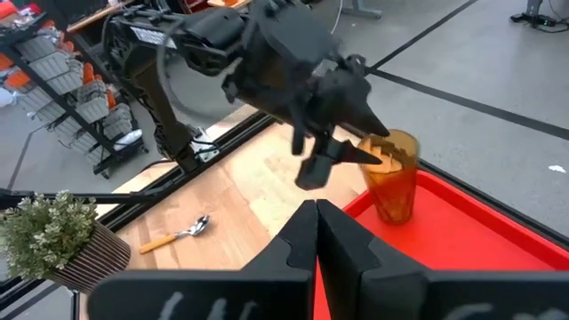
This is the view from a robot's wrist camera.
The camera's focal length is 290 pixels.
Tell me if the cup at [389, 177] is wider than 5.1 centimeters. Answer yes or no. yes
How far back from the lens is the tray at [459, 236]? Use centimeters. 46.5 centimeters
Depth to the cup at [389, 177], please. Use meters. 0.414 meters
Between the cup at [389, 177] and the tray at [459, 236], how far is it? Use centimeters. 17.4 centimeters
